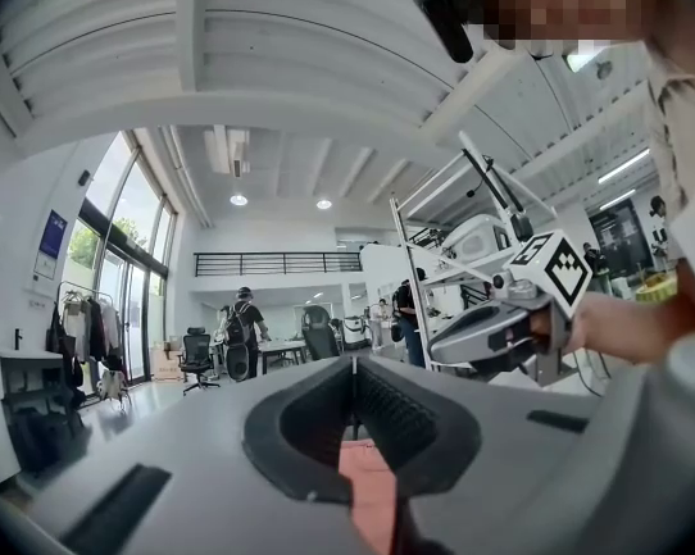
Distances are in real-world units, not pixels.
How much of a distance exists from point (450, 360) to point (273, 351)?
282.7cm

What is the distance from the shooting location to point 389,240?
890.8 cm

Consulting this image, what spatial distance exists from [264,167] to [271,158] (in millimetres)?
432

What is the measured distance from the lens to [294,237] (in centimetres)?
715.3

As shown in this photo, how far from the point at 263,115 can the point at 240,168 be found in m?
3.971

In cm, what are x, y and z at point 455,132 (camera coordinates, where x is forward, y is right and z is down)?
(154.5, 115.9, -152.3)

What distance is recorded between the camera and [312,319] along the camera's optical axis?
1.477 meters

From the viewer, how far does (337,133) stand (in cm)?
124.9

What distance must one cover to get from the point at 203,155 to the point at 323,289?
597.4 centimetres

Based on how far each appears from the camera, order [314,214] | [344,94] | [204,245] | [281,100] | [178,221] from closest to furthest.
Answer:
[281,100], [344,94], [178,221], [204,245], [314,214]

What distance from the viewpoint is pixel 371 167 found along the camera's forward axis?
19.857ft

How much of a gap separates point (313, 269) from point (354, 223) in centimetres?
279.9

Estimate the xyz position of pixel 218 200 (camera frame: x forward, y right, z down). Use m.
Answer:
(6.076, -4.847, -2.788)

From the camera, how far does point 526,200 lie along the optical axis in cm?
98.7

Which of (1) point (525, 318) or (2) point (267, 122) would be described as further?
(2) point (267, 122)

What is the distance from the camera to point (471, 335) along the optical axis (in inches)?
6.68

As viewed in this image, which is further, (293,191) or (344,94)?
(293,191)

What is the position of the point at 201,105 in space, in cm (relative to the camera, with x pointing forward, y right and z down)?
(78.8, -96.6, -109.2)

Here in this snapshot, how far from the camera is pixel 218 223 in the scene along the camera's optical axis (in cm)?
618.8

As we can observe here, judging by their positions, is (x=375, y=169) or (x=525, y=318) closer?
(x=525, y=318)

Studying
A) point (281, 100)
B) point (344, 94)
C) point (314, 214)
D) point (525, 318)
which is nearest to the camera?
point (525, 318)

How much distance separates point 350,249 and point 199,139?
255.67 inches

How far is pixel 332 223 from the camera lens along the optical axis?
309.85 inches
